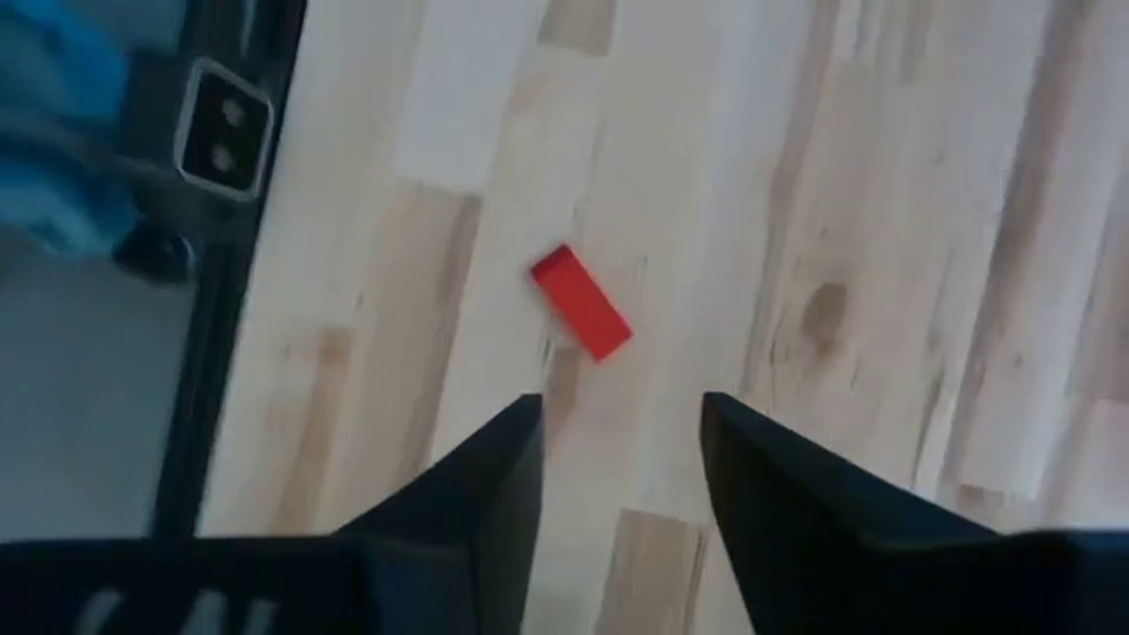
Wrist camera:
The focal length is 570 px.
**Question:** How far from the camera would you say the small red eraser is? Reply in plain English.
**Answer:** The camera's distance to the small red eraser comes out to 24.4 centimeters.

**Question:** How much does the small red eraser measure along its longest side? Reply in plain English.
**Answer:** The length of the small red eraser is about 4.8 centimeters.

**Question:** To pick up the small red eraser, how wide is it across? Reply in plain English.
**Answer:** The span of the small red eraser from edge to edge is 2.0 centimeters.

